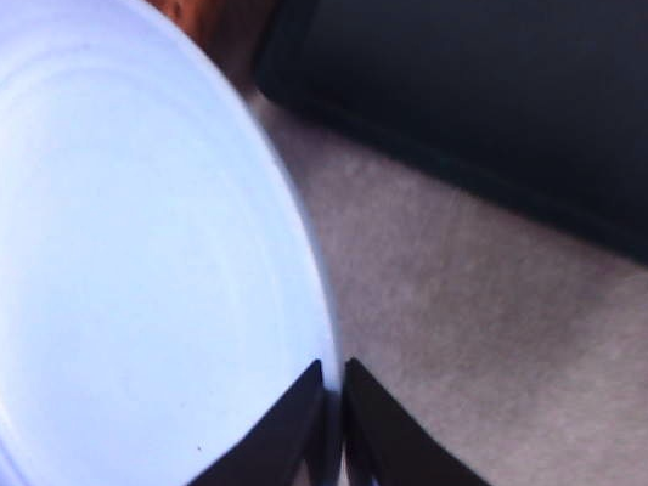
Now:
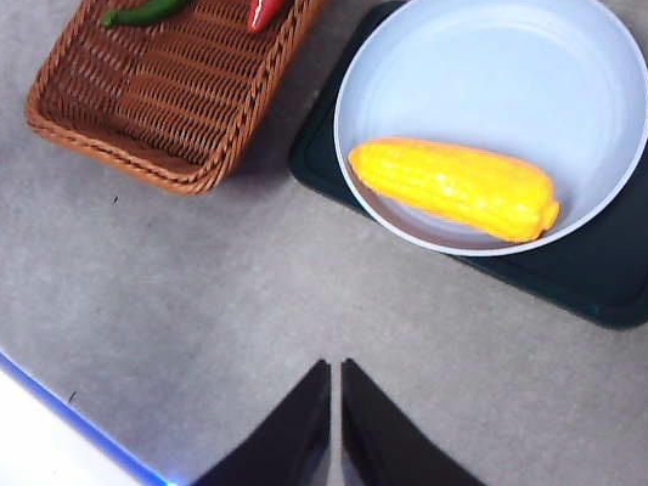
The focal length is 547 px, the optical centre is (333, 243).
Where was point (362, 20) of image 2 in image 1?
out of view
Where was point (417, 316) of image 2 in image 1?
[422, 272]
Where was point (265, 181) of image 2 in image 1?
hidden
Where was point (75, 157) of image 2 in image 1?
out of view
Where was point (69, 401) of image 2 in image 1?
hidden
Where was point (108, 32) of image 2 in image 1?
out of view
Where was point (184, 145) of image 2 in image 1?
hidden
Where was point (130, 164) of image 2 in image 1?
hidden
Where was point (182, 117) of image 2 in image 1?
hidden
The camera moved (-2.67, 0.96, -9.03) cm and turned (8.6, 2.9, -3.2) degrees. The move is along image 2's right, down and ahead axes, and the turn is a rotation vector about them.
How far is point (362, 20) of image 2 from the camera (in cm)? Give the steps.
In image 1: out of view, so can't triangulate
Estimated depth ~ 44.1 cm
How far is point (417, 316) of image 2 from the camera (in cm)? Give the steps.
In image 1: (422, 272)
Lens distortion: small
Corrected for the turn = (422, 272) rotated by (-8.6, -2.9, 3.2) degrees = (391, 359)
Shift in y = 359 - 316 = 43 px
Pixels from centre = 359 - 243 = 116 px
Depth = (focal length * move down - pixels from centre * move ahead) / shift = (547 * 0.96 - 116 * (-9.03)) / 43 = (525.12 - (-1047.48)) / 43 = 1572.6 / 43 = 36.6 cm
